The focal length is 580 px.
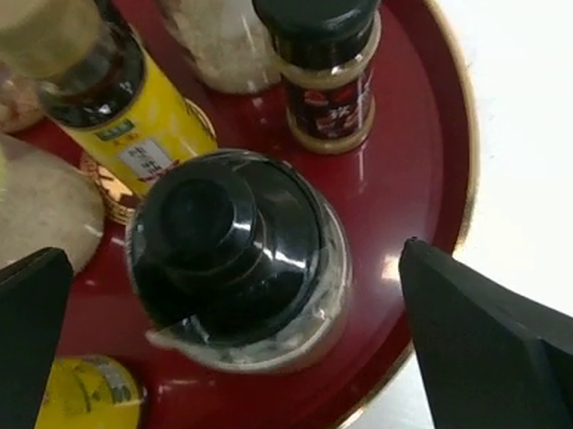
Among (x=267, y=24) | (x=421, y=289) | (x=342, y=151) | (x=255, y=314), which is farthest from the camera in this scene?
(x=342, y=151)

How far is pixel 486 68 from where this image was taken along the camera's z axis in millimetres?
277

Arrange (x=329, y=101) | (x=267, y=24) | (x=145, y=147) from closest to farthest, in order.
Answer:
(x=267, y=24), (x=145, y=147), (x=329, y=101)

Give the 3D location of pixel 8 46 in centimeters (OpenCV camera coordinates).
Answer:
(-6.8, -4.1, 13.6)

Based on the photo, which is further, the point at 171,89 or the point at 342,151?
the point at 342,151

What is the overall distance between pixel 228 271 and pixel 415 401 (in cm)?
13.6

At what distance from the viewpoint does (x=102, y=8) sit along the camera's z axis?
9.61 inches

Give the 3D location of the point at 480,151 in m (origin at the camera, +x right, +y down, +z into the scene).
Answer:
(0.088, -0.029, 0.268)

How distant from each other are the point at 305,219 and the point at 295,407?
0.375ft

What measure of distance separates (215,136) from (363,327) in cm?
11.3

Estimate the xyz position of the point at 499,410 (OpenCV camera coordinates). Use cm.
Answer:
(3.3, 3.0, 9.4)

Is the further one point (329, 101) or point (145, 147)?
point (329, 101)

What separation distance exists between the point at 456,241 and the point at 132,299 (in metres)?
0.144

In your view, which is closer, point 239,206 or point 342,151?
point 239,206

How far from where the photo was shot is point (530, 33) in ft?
0.916

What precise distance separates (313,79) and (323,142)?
0.060 meters

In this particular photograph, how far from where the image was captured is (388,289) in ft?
0.832

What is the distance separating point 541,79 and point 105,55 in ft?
0.668

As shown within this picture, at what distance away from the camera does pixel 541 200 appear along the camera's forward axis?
0.259 metres

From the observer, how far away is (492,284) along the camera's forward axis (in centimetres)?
11.3

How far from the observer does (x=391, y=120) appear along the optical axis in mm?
273

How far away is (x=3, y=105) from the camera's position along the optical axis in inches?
10.95

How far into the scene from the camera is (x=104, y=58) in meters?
0.162
